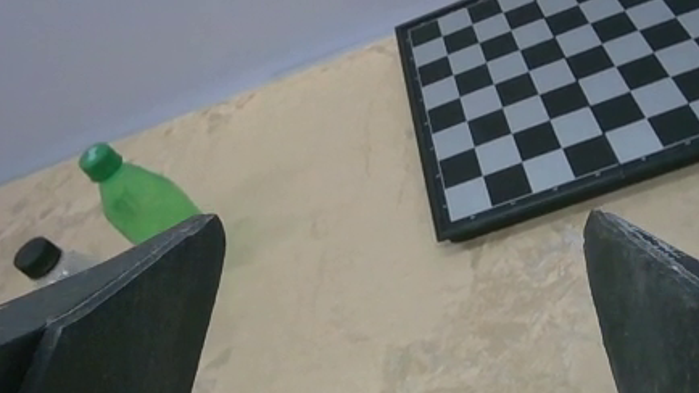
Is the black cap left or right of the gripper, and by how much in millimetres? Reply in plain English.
284 mm to the left.
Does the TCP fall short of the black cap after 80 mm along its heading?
yes
